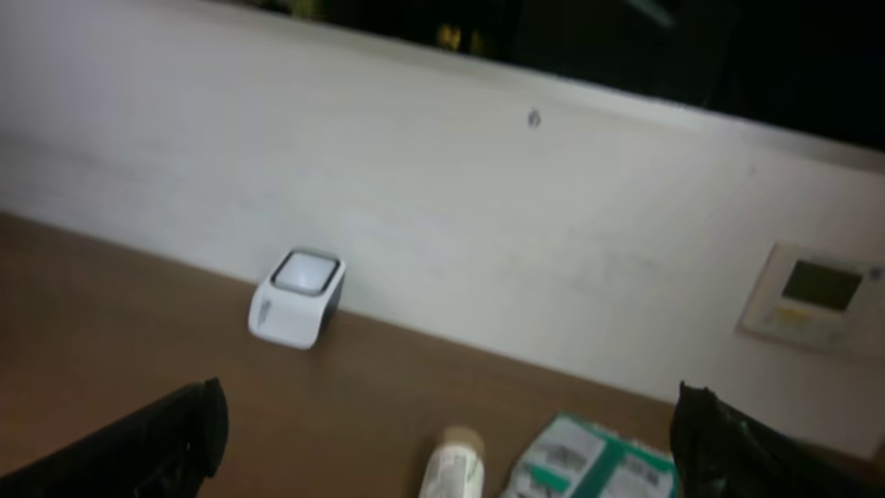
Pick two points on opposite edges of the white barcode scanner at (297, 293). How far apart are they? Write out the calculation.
Physical size ≈ 13.8 cm
Edge pixels: (281, 343), (312, 249)
Size in the image = sqrt((312 - 281)^2 + (343 - 249)^2) = 99 px
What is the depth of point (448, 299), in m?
0.660
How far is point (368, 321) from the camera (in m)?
0.666
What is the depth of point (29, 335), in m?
0.465
